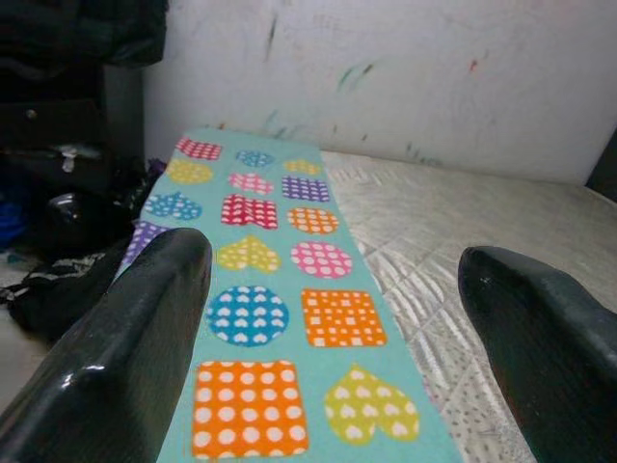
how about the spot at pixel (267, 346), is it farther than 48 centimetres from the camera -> yes
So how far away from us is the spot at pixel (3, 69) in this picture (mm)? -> 914 millimetres, roughly.
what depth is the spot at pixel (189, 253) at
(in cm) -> 8.6 centimetres or so.
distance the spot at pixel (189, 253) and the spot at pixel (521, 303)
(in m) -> Just about 0.069 metres.
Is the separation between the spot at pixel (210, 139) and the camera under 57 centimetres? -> no
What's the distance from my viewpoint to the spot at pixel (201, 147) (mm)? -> 1233 millimetres from the camera.
